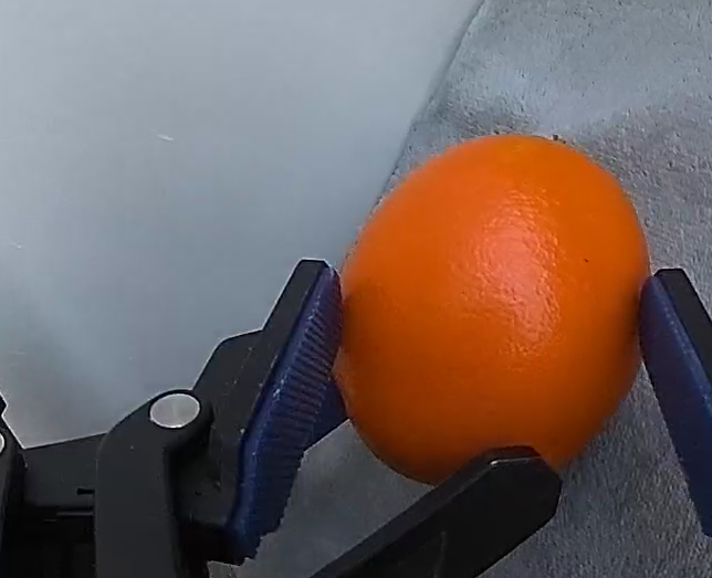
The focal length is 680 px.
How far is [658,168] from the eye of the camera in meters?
0.153

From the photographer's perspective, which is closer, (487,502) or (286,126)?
(487,502)

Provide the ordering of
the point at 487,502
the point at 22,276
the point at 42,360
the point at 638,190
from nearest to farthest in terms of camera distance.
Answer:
the point at 487,502
the point at 638,190
the point at 22,276
the point at 42,360

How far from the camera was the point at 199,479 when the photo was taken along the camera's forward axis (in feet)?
0.264

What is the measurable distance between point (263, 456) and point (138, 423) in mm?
16

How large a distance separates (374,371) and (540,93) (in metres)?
0.111

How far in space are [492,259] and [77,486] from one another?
7.4 centimetres

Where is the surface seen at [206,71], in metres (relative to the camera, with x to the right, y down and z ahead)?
(-0.049, -0.067, 0.206)

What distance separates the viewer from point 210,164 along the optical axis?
22.6 centimetres

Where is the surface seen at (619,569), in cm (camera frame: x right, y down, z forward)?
(5.7, 7.0, 14.3)

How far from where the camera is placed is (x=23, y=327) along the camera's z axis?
23.4cm

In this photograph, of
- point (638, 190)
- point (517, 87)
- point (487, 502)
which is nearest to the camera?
point (487, 502)

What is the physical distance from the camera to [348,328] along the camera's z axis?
0.128 metres

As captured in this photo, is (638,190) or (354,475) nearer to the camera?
(638,190)

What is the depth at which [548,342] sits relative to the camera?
11.1 cm

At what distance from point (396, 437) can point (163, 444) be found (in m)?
0.053

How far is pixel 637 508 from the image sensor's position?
0.144m

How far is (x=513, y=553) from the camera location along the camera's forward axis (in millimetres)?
170

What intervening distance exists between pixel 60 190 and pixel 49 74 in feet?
0.130

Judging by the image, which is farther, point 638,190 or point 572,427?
point 638,190

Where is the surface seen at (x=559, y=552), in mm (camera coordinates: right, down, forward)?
(47, 69, 158)

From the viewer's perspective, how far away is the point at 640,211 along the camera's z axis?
6.16 inches
